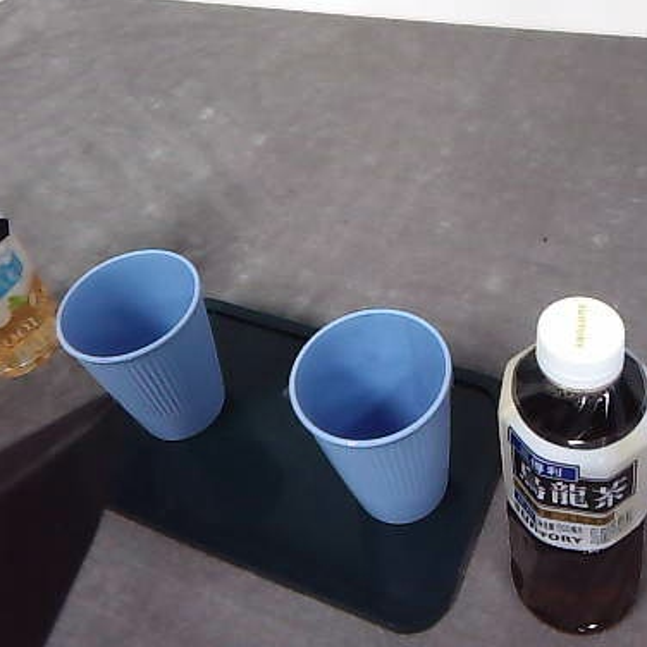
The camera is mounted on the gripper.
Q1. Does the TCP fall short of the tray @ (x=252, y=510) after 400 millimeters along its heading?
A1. Nope.

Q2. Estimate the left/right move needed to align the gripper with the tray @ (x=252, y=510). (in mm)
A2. 79 to the left

